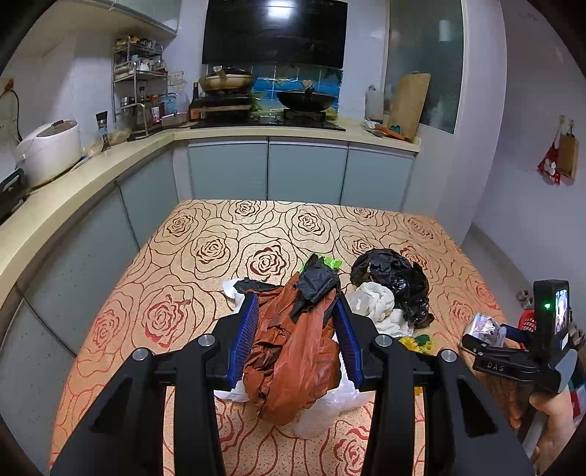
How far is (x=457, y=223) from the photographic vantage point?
0.930 meters

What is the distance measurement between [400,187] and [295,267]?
3.269 feet

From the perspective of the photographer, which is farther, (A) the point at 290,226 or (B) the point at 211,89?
(B) the point at 211,89

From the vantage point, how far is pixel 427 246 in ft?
1.339

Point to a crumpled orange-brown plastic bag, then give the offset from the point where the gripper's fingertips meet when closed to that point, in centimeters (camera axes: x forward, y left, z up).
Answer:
[293,359], offset (-4.1, 0.0, -1.6)

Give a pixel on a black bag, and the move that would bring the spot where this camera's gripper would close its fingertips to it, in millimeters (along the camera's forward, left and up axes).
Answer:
[396, 282], offset (109, -120, -10)

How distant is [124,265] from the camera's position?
53.6 cm

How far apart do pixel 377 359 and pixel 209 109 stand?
112.5cm

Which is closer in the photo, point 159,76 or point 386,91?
point 159,76

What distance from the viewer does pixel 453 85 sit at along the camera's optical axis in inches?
23.63

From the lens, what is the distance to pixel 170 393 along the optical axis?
0.550 feet

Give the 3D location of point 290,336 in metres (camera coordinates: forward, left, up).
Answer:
(0.097, 0.001, -0.042)

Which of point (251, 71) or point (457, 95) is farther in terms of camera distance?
point (251, 71)

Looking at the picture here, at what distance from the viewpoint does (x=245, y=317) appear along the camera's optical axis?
9.1 cm

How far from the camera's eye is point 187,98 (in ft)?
3.615

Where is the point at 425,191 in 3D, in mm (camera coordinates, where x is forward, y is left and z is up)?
(949, -650, 254)

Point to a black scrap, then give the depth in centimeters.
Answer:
[314,286], 10.6 centimeters

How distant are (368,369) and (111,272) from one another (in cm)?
66.1

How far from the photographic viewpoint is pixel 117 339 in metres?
0.201

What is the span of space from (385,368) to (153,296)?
1.009ft
